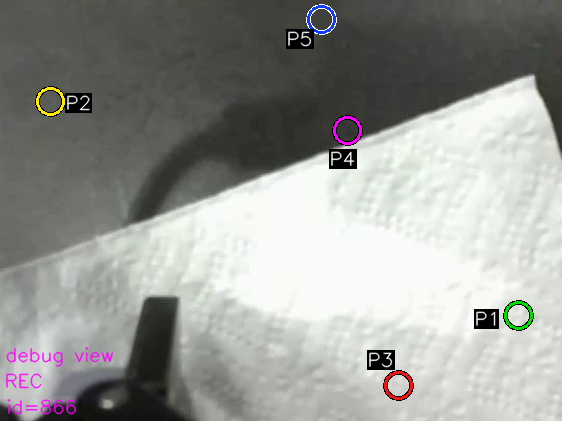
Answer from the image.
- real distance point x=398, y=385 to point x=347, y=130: 6 centimetres
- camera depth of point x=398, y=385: 16 centimetres
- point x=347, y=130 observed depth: 17 centimetres
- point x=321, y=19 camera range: 17 centimetres
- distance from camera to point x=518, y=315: 17 centimetres
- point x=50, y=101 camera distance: 18 centimetres
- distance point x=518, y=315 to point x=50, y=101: 12 centimetres
